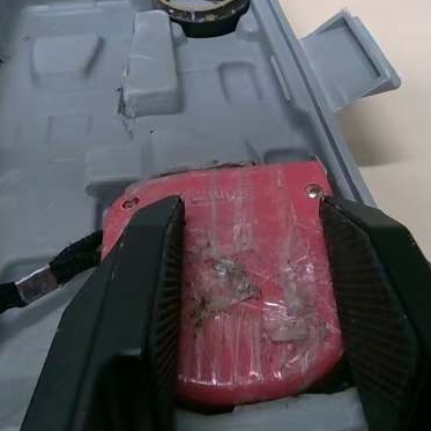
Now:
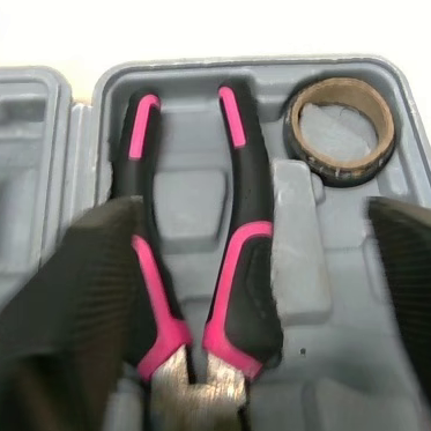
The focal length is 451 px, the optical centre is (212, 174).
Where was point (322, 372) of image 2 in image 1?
[169, 142]
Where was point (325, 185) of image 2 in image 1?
[187, 34]
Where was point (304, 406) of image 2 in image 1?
[149, 165]
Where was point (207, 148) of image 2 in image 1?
[85, 19]
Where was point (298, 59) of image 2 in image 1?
out of view
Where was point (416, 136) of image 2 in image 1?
out of view
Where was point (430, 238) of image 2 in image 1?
on the gripper
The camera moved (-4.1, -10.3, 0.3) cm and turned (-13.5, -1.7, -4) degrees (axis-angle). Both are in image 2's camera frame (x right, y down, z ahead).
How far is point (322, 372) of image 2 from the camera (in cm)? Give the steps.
In image 1: (169, 142)
Lens distortion: small
Without the rotation = (169, 142) rotated by (13.5, 1.7, 4) degrees = (187, 29)
Disparity in y = 29 - 372 = -343 px
Pixels from centre = 29 - 174 = -145 px
Depth = (focal length × move down - pixels from centre × move ahead) / disparity = (451 × (-10.3) - (-145) × 0.3) / (-343) = (-4645.3 - (-43.5)) / (-343) = -4601.8 / (-343) = 13.4 cm
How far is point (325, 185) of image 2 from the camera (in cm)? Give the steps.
In image 1: (187, 34)
Lens distortion: small
Without the rotation = (187, 34) rotated by (13.5, 1.7, 4) degrees = (213, -95)
Disparity in y = -95 - 185 = -280 px
Pixels from centre = -95 - 174 = -269 px
Depth = (focal length × move down - pixels from centre × move ahead) / disparity = (451 × (-10.3) - (-269) × 0.3) / (-280) = (-4645.3 - (-80.7)) / (-280) = -4564.6 / (-280) = 16.3 cm
